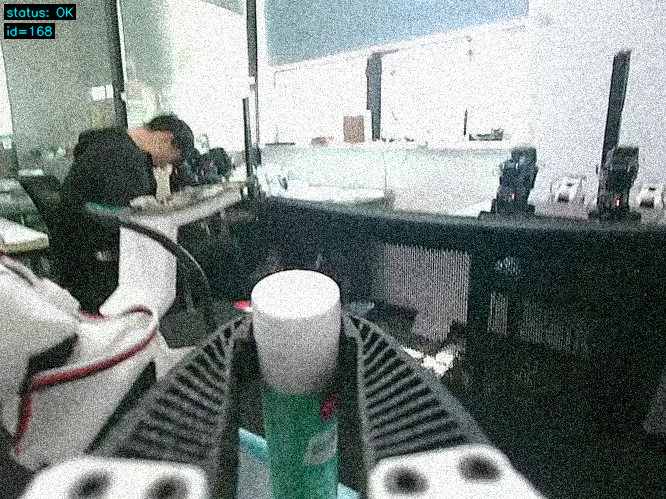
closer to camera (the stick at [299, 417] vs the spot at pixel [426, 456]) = The spot at pixel [426, 456].
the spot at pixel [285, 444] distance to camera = 12.2 cm.
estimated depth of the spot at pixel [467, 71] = 204.7 cm.
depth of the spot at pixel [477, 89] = 203.9 cm.
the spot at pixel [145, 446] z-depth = 8.0 cm.
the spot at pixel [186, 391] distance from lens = 9.2 cm.
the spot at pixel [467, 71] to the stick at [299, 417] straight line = 217.5 cm.
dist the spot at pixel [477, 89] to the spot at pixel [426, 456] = 217.6 cm.
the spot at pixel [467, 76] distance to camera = 205.2 cm.
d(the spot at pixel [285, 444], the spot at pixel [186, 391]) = 4.1 cm.
